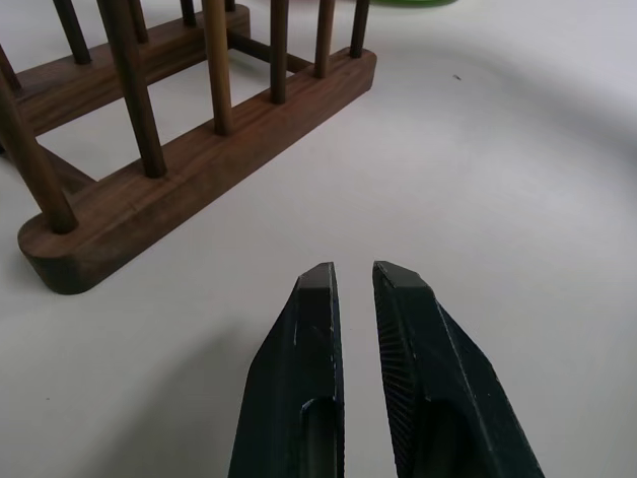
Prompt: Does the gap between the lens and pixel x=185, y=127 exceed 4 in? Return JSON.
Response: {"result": true}

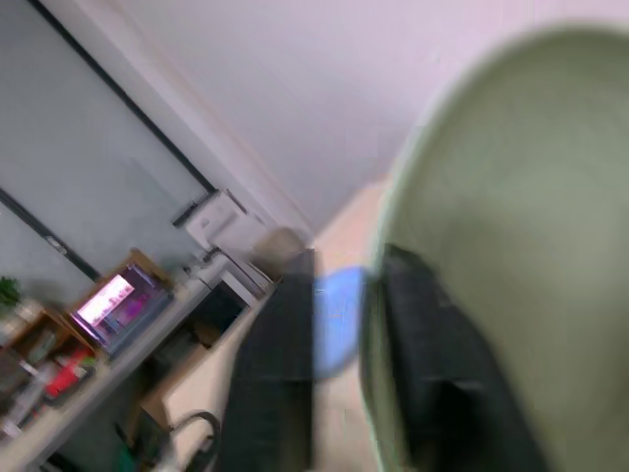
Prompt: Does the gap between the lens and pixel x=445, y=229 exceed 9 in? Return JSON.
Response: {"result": false}

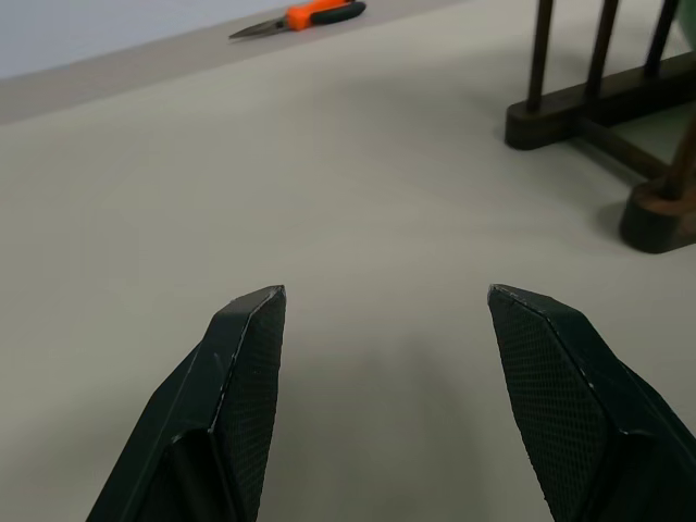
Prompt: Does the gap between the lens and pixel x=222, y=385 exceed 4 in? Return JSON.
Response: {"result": false}

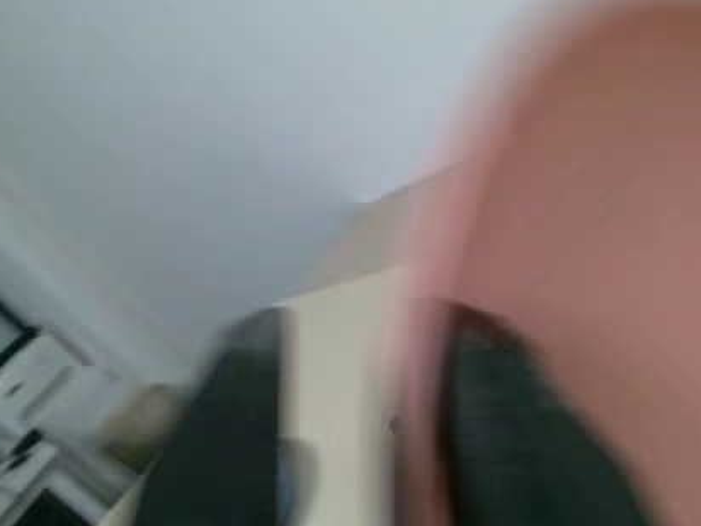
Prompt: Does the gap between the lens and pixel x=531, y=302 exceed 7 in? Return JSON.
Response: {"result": false}

